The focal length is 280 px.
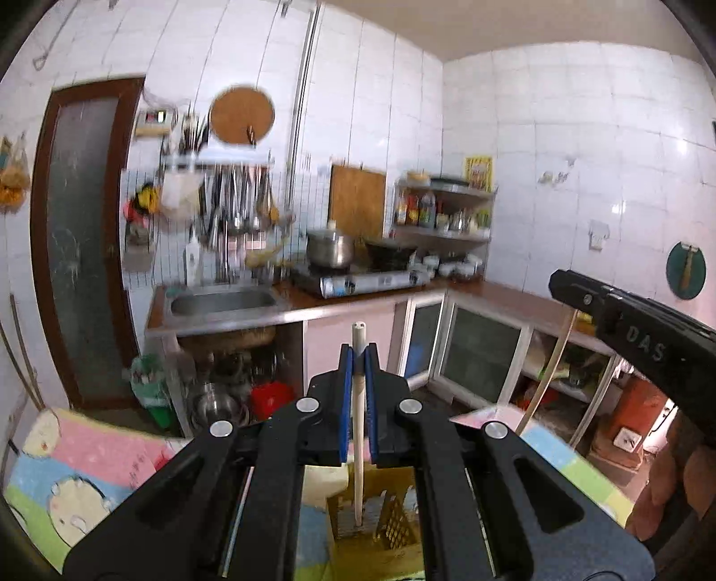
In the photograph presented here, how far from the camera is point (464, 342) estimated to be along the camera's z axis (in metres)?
1.522

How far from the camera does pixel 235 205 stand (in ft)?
4.017

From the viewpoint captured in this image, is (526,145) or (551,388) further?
(526,145)

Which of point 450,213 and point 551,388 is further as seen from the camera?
point 450,213

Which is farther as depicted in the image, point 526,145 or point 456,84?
point 456,84

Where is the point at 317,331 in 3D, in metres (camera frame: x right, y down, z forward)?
(-0.166, 0.198, 1.141)

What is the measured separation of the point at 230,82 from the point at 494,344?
2028 mm

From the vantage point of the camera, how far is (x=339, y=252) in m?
1.293

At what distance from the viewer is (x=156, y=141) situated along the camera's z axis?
95.5 centimetres

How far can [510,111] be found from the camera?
1541 mm

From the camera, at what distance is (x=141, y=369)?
101.9cm

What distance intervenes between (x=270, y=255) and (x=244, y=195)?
0.356 metres

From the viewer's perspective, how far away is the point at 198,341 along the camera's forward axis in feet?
2.977

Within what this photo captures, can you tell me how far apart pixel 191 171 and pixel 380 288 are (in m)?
1.081

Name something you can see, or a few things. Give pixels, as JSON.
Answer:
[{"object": "yellow slotted utensil holder", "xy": [394, 528]}, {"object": "pale wooden chopstick", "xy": [358, 429]}]

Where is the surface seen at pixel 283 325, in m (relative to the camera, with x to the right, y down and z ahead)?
(-0.334, 0.186, 1.217)

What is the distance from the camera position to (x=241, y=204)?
1265 mm

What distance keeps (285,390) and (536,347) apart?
130.0 centimetres
